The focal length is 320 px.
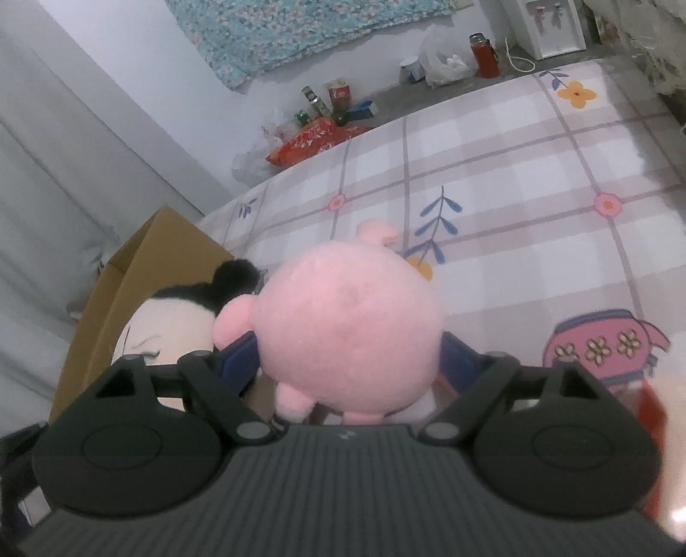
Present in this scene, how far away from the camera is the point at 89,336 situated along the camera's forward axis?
0.422m

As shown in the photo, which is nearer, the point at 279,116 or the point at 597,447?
the point at 597,447

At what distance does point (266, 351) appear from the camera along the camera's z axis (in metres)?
0.126

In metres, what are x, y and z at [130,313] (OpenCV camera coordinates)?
(-0.225, 0.035, 0.274)

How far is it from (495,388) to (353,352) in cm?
6.0

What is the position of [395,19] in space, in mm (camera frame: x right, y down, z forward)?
(202, -1134, 1048)

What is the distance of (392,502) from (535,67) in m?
1.540

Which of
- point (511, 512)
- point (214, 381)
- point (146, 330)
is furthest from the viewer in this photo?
point (146, 330)

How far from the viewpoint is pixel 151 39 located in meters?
1.005

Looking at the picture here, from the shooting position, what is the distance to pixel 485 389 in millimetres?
73

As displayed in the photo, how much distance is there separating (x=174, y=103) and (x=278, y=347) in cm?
171.7

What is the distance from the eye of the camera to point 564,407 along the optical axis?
0.186 feet

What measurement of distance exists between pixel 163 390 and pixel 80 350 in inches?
20.76

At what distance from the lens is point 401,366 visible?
122 mm

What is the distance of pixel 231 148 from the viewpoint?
1512 millimetres

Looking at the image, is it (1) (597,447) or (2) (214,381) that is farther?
(2) (214,381)

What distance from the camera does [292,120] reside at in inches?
56.64

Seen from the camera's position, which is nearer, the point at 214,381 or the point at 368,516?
the point at 368,516

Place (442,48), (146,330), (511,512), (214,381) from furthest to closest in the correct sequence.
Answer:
1. (442,48)
2. (146,330)
3. (214,381)
4. (511,512)

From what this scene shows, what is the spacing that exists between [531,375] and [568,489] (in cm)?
4.4

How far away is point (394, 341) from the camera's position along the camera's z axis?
0.122 meters

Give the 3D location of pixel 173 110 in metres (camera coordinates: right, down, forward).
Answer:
(-0.904, -0.871, 1.308)

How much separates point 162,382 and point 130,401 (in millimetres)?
19
